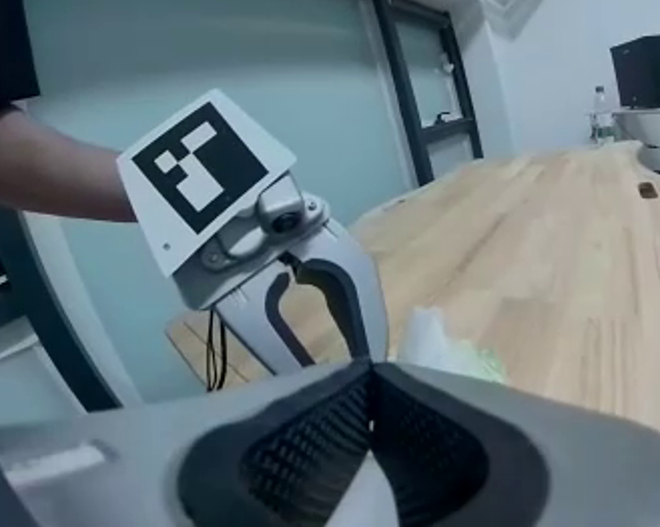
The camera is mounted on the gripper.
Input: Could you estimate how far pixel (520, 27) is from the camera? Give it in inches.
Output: Around 83.1 inches
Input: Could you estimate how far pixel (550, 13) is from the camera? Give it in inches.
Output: Around 72.8 inches
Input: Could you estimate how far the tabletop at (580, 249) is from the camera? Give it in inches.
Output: Around 13.8 inches
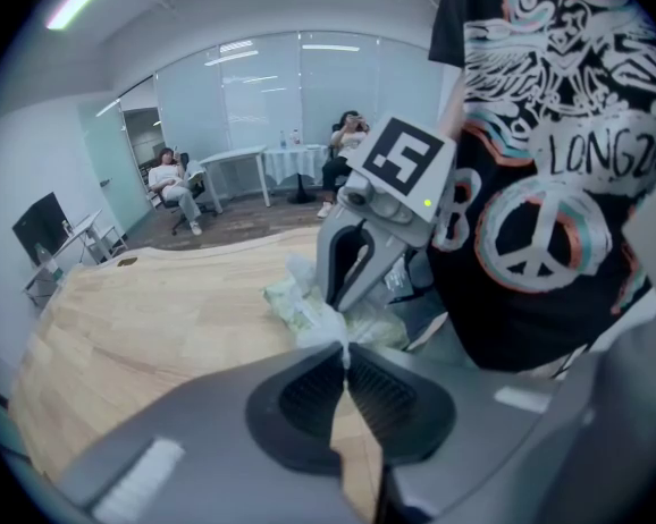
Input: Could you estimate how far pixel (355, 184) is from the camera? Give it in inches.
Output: Around 5.2 inches
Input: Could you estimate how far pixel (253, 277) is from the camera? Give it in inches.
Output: Around 12.5 inches
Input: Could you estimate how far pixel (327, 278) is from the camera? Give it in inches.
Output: Around 7.1 inches
